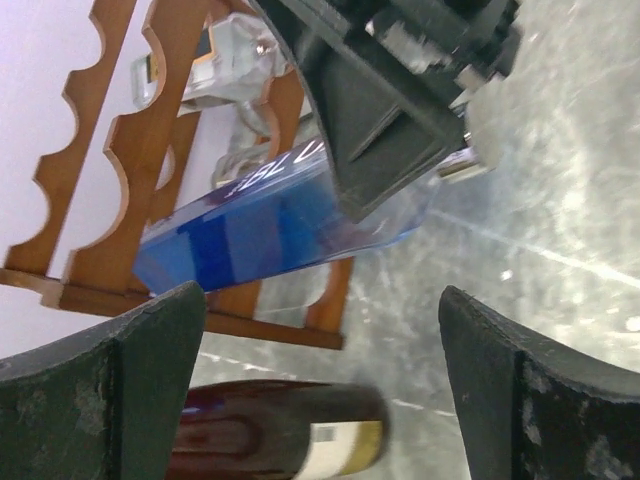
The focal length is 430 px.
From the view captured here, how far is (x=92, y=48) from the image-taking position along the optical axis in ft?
1.94

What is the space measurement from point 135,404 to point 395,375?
1.060 ft

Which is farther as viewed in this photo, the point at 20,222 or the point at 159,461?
the point at 20,222

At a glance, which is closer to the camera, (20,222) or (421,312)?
(421,312)

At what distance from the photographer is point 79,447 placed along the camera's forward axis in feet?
0.26

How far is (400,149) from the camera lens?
17.2cm

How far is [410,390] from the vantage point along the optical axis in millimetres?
376

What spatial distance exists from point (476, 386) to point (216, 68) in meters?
0.40

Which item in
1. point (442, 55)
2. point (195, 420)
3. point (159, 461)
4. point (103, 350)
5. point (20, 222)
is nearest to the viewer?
point (103, 350)

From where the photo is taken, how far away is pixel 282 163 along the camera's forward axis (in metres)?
0.27

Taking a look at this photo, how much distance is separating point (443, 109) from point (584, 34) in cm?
29.9

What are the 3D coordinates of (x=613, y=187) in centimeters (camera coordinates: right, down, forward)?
(21.5, -3.8, 30.5)

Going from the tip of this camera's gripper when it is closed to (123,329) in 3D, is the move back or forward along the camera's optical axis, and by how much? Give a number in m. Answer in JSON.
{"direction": "back", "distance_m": 0.048}

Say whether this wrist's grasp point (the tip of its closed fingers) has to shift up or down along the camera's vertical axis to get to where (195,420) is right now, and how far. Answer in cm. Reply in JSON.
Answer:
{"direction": "down", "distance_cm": 9.1}

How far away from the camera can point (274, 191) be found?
25.8cm

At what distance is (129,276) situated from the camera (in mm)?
298

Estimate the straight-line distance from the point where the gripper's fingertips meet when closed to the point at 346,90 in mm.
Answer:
78

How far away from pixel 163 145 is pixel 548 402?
302 mm

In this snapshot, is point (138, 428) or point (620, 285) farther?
point (620, 285)

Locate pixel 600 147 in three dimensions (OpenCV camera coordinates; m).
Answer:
(0.214, -0.071, 0.318)

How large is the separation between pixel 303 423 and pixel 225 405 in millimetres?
59

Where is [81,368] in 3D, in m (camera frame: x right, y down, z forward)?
(-0.044, 0.024, 0.081)

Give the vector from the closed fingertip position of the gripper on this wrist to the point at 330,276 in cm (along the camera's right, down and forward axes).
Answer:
(1.1, 2.0, 30.4)

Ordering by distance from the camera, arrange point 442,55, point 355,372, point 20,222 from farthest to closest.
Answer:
point 20,222 > point 355,372 > point 442,55

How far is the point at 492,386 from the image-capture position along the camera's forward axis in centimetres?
9.5

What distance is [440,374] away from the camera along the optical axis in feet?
1.18

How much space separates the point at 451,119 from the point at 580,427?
113mm
